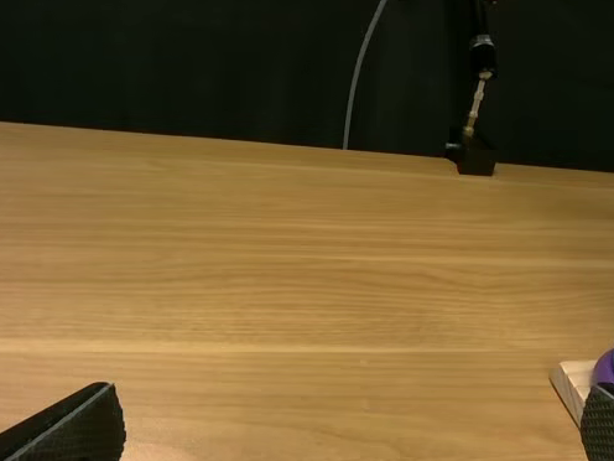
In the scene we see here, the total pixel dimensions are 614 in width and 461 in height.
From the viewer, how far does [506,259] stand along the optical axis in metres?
0.43

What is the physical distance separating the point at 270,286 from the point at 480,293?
6.69 inches

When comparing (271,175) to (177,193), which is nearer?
(177,193)

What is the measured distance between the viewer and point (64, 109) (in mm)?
649

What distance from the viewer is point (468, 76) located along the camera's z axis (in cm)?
64.2

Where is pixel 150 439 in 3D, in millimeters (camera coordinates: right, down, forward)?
(-80, 107, 250)

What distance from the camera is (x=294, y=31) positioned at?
2.005 ft

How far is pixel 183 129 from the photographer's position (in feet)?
2.19

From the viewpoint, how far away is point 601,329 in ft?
1.17

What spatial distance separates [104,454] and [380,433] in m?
0.21

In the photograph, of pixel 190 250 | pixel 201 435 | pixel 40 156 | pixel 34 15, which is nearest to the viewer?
pixel 201 435

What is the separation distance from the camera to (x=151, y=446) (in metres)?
0.25

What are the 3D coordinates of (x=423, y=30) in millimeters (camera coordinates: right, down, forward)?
(149, -255, 614)

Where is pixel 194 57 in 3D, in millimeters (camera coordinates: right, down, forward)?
(-139, -215, 622)

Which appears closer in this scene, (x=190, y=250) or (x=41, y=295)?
(x=41, y=295)

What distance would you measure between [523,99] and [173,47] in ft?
1.61

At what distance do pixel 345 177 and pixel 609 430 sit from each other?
19.21 inches

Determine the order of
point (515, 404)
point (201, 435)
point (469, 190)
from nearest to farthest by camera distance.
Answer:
point (201, 435) < point (515, 404) < point (469, 190)

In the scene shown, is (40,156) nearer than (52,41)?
Yes

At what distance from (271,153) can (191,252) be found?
22.5 cm

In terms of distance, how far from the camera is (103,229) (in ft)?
1.35

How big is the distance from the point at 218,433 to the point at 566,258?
0.36 m

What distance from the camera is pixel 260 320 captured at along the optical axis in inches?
13.20
